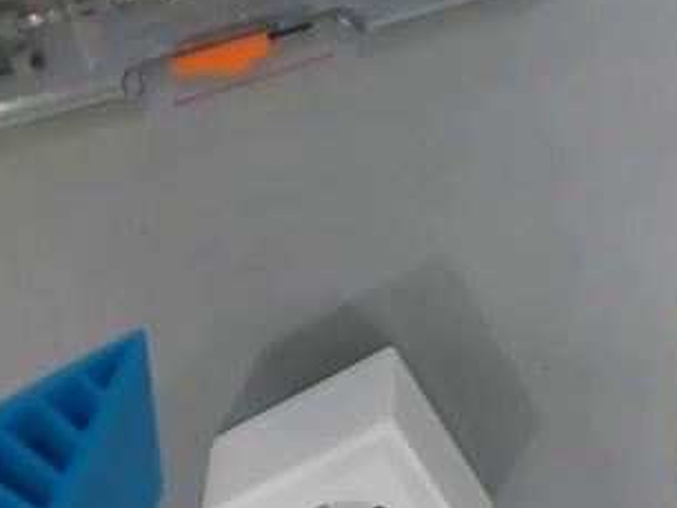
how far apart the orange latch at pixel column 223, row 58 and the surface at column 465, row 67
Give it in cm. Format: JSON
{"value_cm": 6.5}

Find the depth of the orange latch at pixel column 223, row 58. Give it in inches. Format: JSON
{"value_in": 13.5}

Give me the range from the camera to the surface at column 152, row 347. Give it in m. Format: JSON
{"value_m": 0.393}

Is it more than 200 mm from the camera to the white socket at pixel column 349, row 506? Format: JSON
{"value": true}

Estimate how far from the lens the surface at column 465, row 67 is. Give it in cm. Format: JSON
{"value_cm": 35.9}

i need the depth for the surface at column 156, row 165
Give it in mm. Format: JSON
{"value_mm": 372}

